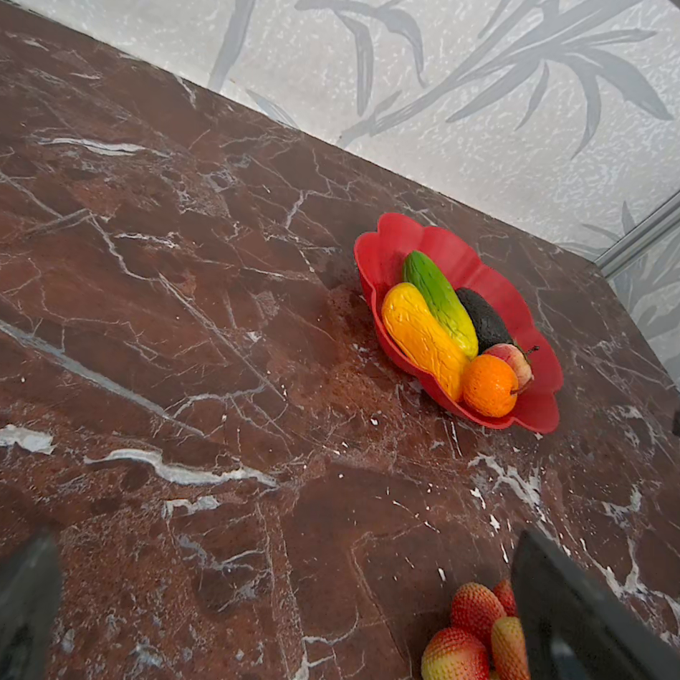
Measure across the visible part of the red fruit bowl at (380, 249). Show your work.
Physical size ≈ 24.9 cm
Opposite edges: (358, 238), (558, 419)
Size in pixels = √((558 - 358)² + (419 - 238)²) = 270 px
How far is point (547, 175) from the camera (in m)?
0.813
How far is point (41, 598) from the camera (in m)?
0.088
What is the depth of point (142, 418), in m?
0.319
